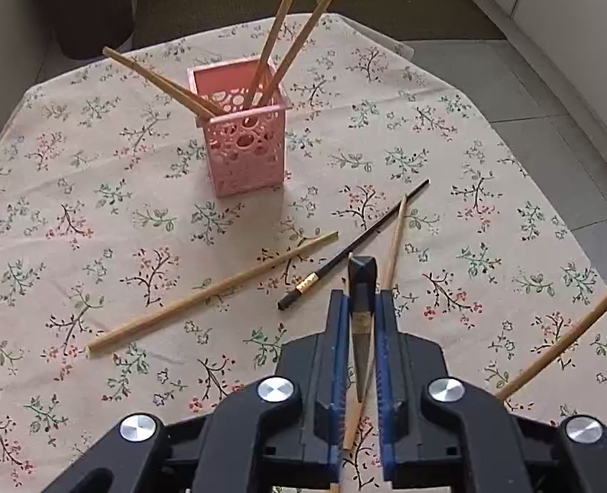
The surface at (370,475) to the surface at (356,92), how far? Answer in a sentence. A string stretched from the surface at (370,475) to the surface at (356,92) would measure 0.407 meters.
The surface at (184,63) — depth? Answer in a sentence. From the lens, the surface at (184,63) is about 0.493 meters away.
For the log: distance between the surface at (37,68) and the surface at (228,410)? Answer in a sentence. Measured in 3D, the distance from the surface at (37,68) to the surface at (228,410) is 1.126 meters.
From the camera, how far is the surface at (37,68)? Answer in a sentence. Looking through the camera, the surface at (37,68) is about 0.881 meters away.
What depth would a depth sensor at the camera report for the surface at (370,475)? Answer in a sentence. Measured from the camera, the surface at (370,475) is 0.293 meters away.
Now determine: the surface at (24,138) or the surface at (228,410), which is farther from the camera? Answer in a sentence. Of the surface at (24,138) and the surface at (228,410), the more distant from the viewpoint is the surface at (24,138).
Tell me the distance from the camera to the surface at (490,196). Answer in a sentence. The distance from the camera to the surface at (490,196) is 0.428 meters.
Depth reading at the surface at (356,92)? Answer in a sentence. From where the picture was taken, the surface at (356,92) is about 0.499 meters away.
